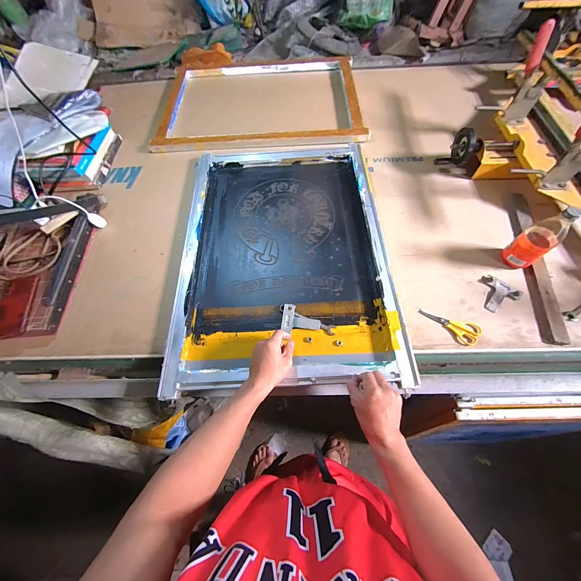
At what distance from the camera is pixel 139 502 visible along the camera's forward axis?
324mm

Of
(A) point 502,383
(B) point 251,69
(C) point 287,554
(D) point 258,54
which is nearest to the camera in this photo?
(C) point 287,554

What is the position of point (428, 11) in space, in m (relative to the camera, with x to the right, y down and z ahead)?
(0.816, -1.648, 1.513)

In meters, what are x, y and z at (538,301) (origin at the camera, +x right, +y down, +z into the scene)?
(0.571, 0.025, 0.590)

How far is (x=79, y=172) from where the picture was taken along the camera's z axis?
0.813 meters

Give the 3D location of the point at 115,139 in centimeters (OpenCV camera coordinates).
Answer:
(-65.3, -56.3, 95.4)

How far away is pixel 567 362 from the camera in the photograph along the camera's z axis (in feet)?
1.836

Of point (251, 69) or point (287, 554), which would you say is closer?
point (287, 554)

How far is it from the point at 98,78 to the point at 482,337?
2.407 m

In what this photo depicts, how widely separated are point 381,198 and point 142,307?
2.407 ft

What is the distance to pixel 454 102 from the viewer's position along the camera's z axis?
3.096 feet

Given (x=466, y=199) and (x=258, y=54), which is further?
(x=258, y=54)

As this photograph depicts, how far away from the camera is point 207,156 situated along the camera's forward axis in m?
0.856

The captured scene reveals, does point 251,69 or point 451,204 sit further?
point 251,69

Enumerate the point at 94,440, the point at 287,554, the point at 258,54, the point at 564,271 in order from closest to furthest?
the point at 287,554 < the point at 564,271 < the point at 94,440 < the point at 258,54

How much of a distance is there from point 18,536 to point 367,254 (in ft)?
7.640

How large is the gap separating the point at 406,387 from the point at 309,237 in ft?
1.444

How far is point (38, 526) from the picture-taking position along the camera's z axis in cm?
145.1

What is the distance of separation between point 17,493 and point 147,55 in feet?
9.760

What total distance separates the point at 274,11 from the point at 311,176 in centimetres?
213.2

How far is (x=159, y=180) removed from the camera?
879 millimetres

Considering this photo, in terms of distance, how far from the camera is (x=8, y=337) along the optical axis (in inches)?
23.55

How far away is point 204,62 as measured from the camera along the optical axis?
163.6cm
